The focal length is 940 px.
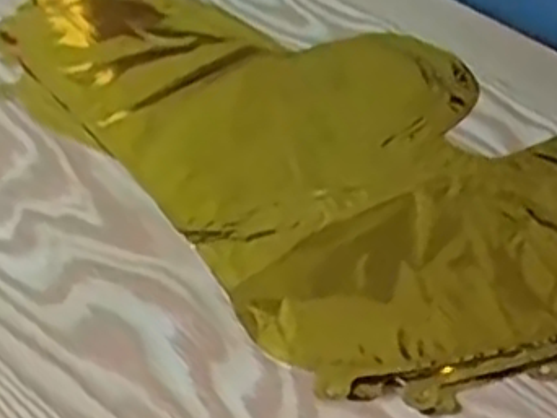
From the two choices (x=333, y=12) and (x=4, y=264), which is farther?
(x=333, y=12)

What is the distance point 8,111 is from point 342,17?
0.219 metres

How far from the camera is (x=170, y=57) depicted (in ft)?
1.942

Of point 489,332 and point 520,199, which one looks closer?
point 489,332

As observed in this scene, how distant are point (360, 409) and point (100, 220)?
17.5 centimetres

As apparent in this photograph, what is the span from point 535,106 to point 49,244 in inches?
11.23

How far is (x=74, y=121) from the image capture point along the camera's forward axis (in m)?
0.548

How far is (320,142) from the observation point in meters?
0.512

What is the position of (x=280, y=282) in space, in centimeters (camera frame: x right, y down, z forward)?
(0.1, 3.4, 43.6)

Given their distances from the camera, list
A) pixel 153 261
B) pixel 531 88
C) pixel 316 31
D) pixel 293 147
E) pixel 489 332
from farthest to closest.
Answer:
1. pixel 316 31
2. pixel 531 88
3. pixel 293 147
4. pixel 153 261
5. pixel 489 332

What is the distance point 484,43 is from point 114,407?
1.116ft

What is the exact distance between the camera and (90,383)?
1.340 ft

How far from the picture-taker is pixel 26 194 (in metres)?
0.500

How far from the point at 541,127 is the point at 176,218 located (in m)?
0.215

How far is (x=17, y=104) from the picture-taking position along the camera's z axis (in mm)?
560

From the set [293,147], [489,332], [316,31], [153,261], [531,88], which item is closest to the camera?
[489,332]

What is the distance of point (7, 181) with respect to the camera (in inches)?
20.13

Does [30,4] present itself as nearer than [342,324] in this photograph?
No

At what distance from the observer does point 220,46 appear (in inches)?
23.67

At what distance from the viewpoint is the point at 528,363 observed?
40.0 cm

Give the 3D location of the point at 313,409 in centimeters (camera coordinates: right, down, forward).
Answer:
(1.5, 8.4, 38.9)

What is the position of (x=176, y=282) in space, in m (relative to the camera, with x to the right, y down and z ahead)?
(-0.048, 0.035, 0.446)

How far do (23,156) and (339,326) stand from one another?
0.691 ft
